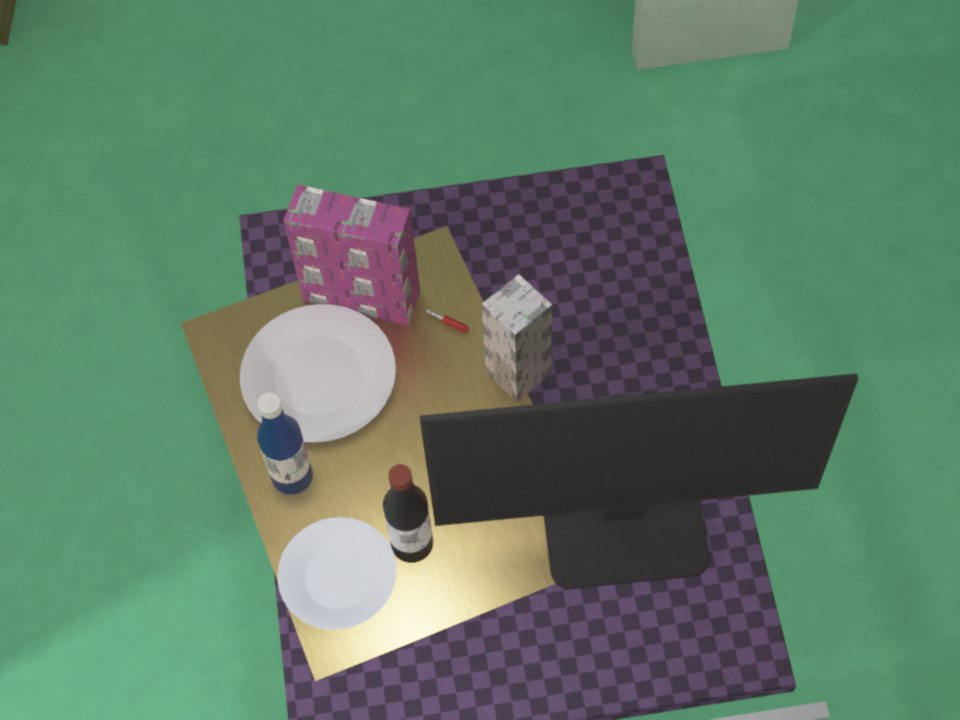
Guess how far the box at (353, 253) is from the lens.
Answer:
2.33 m, roughly.
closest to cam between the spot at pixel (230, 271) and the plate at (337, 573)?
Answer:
Pretty sure it's the plate at (337, 573).
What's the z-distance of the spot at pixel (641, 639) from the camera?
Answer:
It's roughly 2.23 m from the lens.
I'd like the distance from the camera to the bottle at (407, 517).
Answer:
2.16 m.
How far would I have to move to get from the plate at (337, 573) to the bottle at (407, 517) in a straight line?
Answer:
Around 0.18 m.
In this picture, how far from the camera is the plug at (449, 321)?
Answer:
I'd say 2.46 m.
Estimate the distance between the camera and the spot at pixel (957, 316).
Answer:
Estimated at 3.19 m.
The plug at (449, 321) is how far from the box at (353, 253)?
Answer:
About 0.21 m, straight-line.
